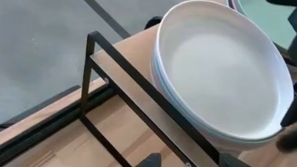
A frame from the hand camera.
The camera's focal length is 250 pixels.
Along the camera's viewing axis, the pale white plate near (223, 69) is 30.6 centimetres out.
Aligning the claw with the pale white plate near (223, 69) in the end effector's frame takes 5.4 centimetres to the right and 1.1 centimetres up.
